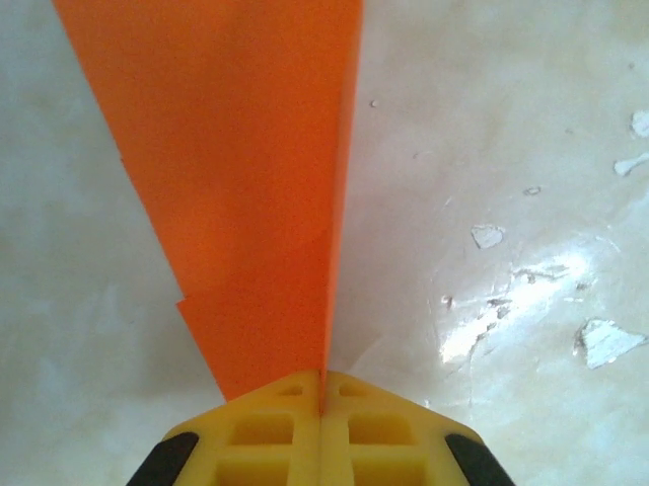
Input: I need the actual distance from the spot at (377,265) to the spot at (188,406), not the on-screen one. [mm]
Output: Approximately 68 mm.
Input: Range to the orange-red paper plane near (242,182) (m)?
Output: I'd say 0.106 m.
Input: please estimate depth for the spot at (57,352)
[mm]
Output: The depth is 116 mm.
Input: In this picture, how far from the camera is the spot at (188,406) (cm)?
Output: 11.5 cm or so.
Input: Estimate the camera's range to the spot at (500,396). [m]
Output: The camera is 0.108 m from the spot at (500,396).
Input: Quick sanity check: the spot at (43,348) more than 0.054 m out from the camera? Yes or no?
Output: yes
